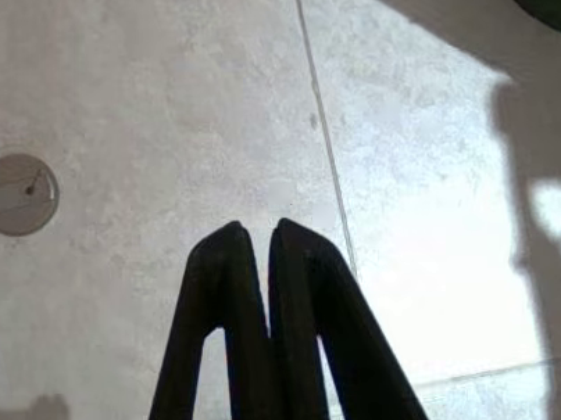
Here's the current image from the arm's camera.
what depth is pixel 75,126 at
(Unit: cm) 63.3 cm
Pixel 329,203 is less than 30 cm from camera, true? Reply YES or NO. NO
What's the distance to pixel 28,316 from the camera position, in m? 0.607 m
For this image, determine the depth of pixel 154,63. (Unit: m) 0.645 m
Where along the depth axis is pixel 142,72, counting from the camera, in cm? 64.3 cm
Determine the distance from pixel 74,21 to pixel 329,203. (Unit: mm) 222 mm
